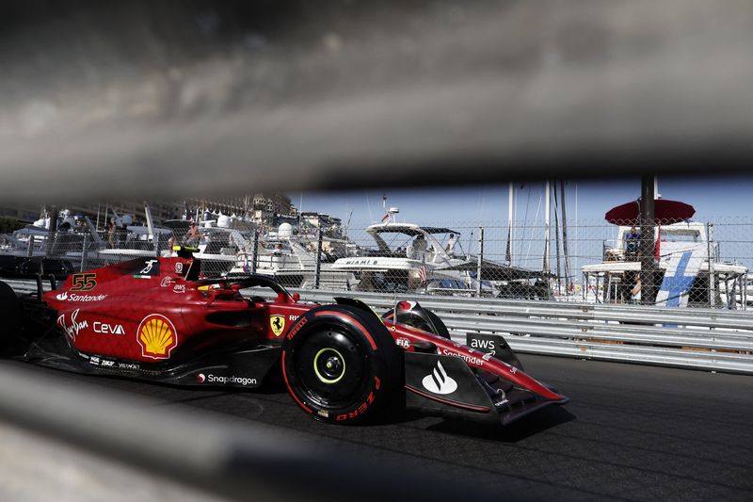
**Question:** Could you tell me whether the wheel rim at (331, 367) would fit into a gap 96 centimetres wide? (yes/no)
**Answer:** yes

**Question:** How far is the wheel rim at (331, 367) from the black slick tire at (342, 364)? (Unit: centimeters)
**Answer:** about 7 centimetres

